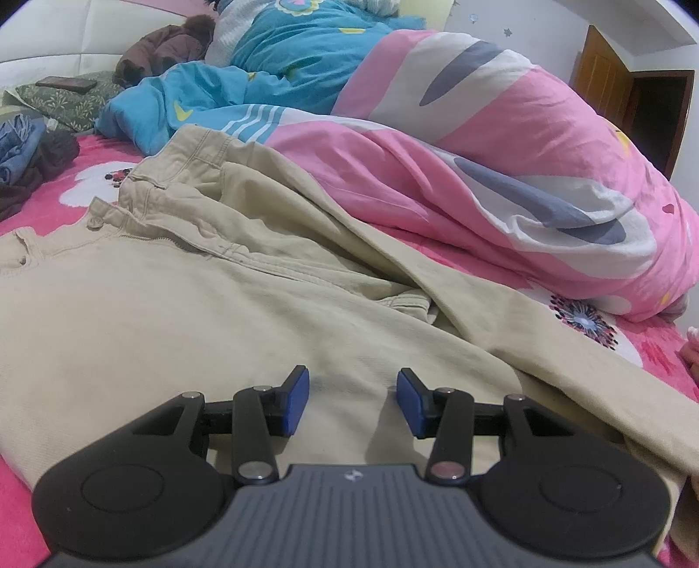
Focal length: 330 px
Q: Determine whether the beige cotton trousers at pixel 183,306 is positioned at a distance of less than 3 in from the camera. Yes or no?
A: No.
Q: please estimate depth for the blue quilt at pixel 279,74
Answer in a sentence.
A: Relative to the camera, the blue quilt at pixel 279,74 sits at a depth of 20.8 in.
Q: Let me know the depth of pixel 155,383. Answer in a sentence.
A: From the lens, pixel 155,383 is about 5.0 in away.
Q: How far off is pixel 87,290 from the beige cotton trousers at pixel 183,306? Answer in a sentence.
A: Pixel 87,290 lies at a distance from the beige cotton trousers at pixel 183,306 of about 2.8 in.
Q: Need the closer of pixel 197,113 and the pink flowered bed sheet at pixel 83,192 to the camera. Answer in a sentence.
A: Looking at pixel 197,113 and the pink flowered bed sheet at pixel 83,192, what sits nearer the lens is the pink flowered bed sheet at pixel 83,192.
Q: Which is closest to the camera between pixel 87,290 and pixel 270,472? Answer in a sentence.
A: Between pixel 270,472 and pixel 87,290, the nearer to the camera turns out to be pixel 270,472.
